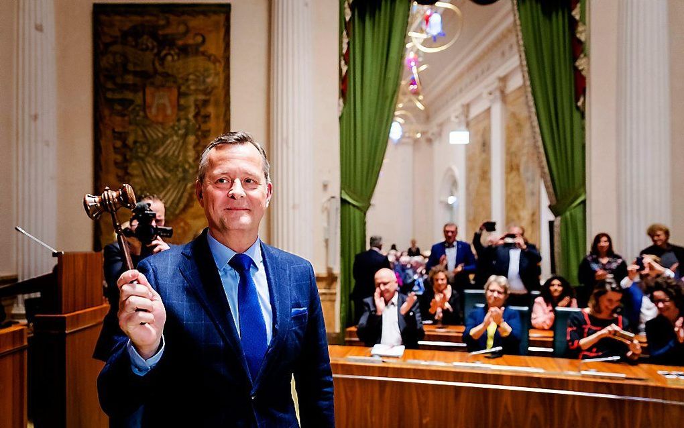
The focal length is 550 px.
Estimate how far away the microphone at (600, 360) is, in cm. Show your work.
Edges: (580, 360), (621, 358)
Actual span across the line of sight ≈ 27.2 cm
Span in pixels = √((621 − 580)² + (360 − 358)²) = 41 px
Depth = focal length × actual span / span in pixels = 550 × 27.2 / 41 = 364.9 cm
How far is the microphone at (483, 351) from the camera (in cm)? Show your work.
Edges: (470, 355), (502, 348)
Actual span across the line of sight ≈ 22.6 cm
Span in pixels = √((502 − 470)² + (355 − 348)²) = 33 px
Depth = focal length × actual span / span in pixels = 550 × 22.6 / 33 = 376.7 cm
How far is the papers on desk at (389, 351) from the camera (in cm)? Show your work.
Edges: (370, 349), (404, 351)
Actual span across the line of sight ≈ 24.0 cm
Span in pixels = √((404 − 370)² + (351 − 349)²) = 34 px
Depth = focal length × actual span / span in pixels = 550 × 24.0 / 34 = 388.2 cm
